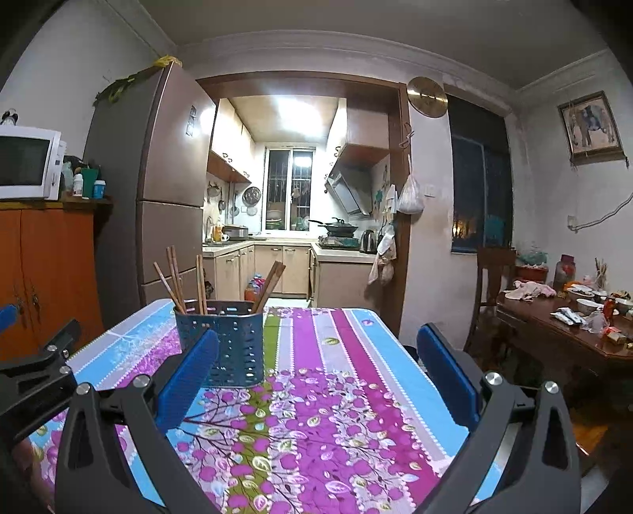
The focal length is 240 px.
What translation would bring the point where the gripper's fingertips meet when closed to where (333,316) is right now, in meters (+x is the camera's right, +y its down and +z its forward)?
(0.047, 0.139, 0.625)

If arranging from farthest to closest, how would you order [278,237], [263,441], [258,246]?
[278,237], [258,246], [263,441]

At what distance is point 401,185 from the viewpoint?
5.132 feet

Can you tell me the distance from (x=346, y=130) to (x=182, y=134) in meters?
1.231

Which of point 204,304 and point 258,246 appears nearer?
point 204,304

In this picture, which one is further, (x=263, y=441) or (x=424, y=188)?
(x=424, y=188)

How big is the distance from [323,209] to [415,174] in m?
2.312

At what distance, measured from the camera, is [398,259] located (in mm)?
1627

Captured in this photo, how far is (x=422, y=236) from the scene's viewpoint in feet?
5.084

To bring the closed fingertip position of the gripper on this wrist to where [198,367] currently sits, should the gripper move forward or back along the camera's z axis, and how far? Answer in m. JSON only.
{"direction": "back", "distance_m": 0.036}

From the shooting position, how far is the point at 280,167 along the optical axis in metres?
3.664

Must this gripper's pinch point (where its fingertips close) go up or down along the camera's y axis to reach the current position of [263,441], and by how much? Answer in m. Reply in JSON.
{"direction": "down", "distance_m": 0.208}

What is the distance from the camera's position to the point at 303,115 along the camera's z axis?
8.371 feet

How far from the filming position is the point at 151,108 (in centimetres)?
73.6

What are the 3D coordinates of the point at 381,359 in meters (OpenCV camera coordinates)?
(0.141, 0.220, 0.497)

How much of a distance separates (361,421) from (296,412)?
0.101 meters

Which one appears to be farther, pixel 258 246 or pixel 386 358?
pixel 258 246

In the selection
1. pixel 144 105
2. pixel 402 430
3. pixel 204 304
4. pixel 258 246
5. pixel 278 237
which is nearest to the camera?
pixel 402 430

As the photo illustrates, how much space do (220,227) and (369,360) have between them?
3028 millimetres

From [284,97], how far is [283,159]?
1576 millimetres

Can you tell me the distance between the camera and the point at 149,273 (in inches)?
34.24

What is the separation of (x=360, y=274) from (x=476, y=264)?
3.141ft

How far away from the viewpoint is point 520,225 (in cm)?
163.9

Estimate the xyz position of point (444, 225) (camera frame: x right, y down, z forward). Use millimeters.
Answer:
(899, -259, 1559)

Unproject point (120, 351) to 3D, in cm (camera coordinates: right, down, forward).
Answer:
(-45.6, 20.7, 38.9)

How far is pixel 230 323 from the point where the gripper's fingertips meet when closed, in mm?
265

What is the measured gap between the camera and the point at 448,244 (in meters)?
1.582
